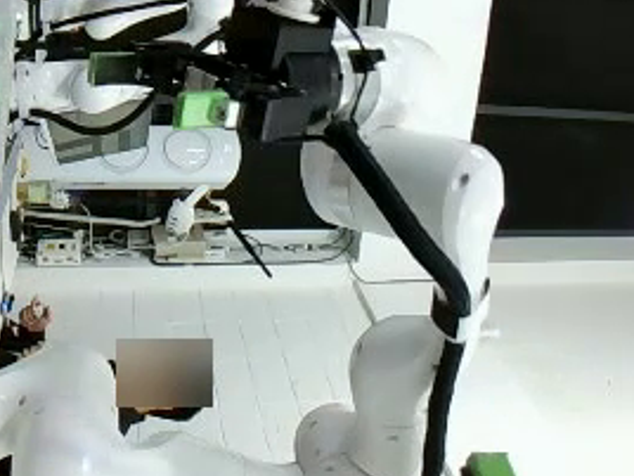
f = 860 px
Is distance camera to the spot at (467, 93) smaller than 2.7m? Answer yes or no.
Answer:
No.
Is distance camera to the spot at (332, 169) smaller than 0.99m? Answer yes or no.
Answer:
Yes.
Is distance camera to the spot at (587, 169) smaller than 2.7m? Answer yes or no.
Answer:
No.
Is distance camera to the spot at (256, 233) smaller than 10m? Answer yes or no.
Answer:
Yes.
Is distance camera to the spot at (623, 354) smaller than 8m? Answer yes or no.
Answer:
Yes.
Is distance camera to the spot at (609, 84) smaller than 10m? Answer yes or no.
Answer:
Yes.
